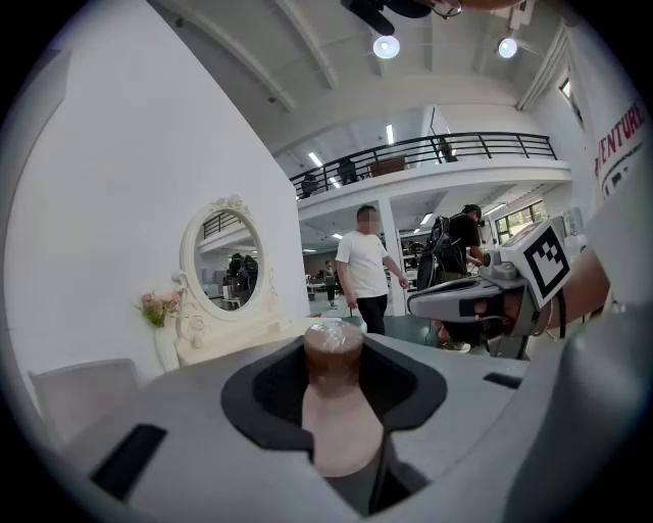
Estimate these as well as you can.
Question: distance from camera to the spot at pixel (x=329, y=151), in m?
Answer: 4.52

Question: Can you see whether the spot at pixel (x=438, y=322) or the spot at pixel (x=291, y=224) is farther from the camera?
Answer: spot at pixel (x=291, y=224)

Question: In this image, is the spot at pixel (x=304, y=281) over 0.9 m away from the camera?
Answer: Yep.

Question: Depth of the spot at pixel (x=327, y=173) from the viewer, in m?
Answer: 3.69

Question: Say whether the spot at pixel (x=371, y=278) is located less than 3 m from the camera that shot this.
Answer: Yep.

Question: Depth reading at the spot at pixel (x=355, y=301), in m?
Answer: 1.36

